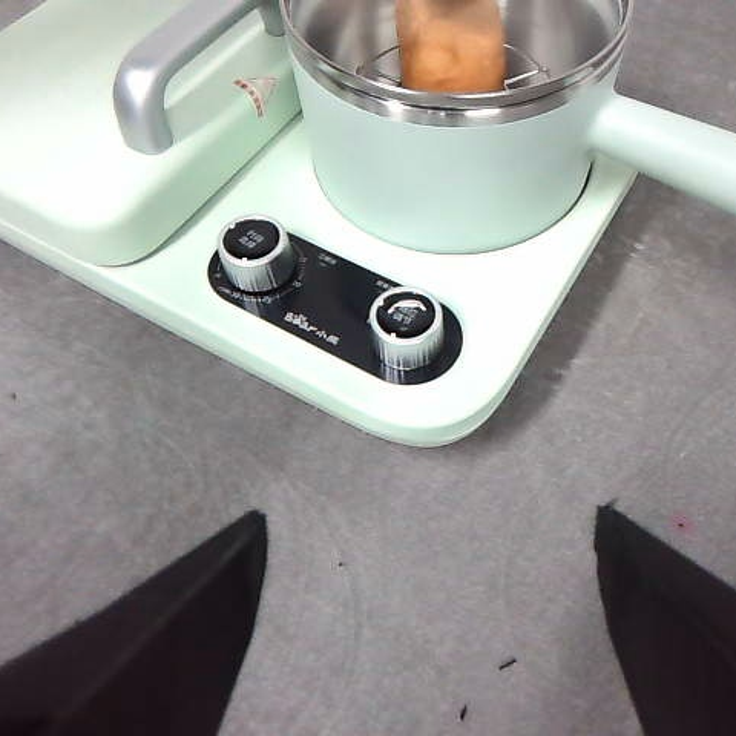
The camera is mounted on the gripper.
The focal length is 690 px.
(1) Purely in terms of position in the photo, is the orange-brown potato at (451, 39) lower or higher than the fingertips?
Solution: In the photo, the orange-brown potato at (451, 39) appears higher than the fingertips.
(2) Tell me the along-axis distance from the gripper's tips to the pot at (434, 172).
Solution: About 21.0 centimeters.
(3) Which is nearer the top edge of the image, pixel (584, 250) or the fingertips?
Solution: Pixel (584, 250) is nearer the top of the image than the fingertips.
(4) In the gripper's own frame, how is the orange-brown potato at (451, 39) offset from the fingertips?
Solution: It's 1.0 centimeters right, 9.6 centimeters up and 24.0 centimeters forward in the gripper's frame.
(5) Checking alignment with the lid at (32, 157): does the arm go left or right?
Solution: The answer is left.
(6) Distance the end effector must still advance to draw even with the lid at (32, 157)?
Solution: 24.8 centimeters ahead.
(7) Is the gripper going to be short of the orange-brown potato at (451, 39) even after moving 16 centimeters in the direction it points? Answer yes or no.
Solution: Yes.
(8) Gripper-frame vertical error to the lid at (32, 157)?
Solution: The TCP, moving up or down in gripper coordinates to center on the lid at (32, 157), needs to go 4.5 centimeters up.
